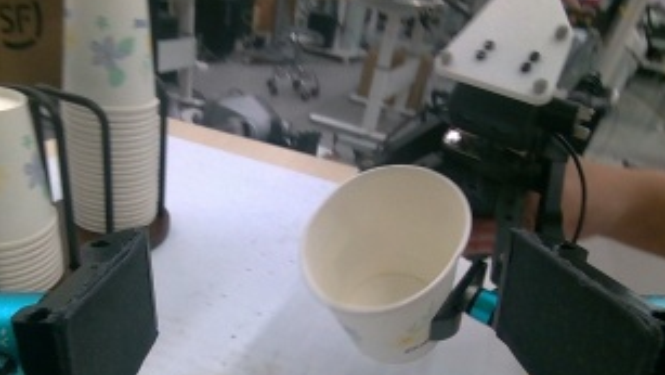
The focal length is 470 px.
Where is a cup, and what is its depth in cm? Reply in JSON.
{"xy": [390, 224], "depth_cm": 22.4}
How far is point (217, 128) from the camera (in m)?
2.018
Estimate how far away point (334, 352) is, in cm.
32.9
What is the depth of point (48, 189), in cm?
30.8
